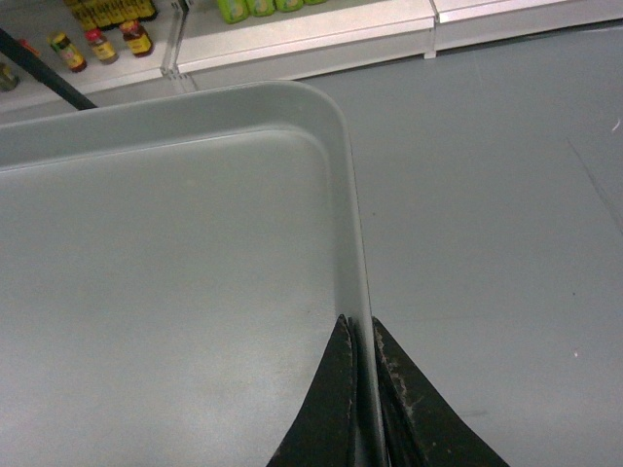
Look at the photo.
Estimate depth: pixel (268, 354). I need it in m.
I'd say 0.106 metres.

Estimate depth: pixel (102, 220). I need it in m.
I'd say 0.138 metres.

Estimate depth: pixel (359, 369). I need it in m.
I'd say 0.077 metres.

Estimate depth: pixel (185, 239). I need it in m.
I'd say 0.131 metres.

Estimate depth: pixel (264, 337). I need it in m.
I'd say 0.108 metres.

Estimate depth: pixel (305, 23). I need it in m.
I'd say 1.335 metres.

